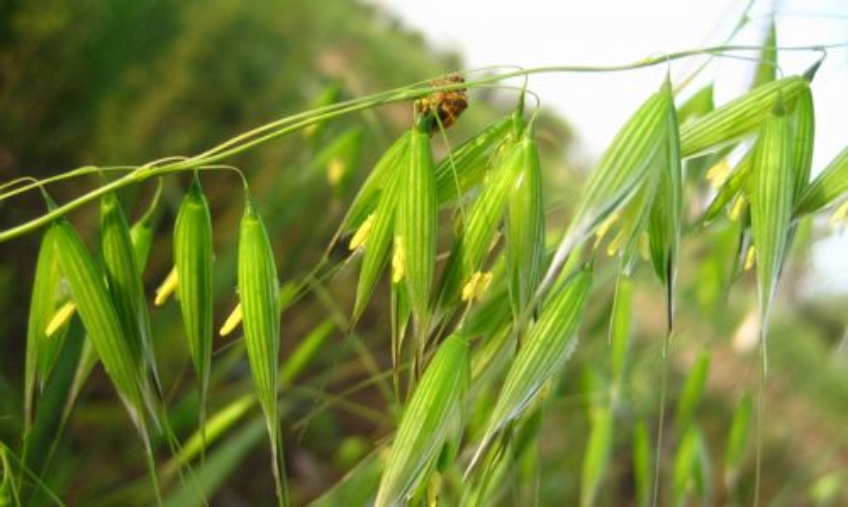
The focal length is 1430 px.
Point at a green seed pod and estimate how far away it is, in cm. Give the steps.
Location: (195, 278)
Opposite edges: (192, 178), (202, 404)
Apparent span = √((202 − 192)² + (404 − 178)²) = 226 px
Real span ≈ 2.3 cm
Depth = focal length × real span ÷ apparent span = 1430 × 2.3 ÷ 226 = 14.6 cm
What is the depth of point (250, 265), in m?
0.144
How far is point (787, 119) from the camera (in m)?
0.152
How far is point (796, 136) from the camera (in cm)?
15.6
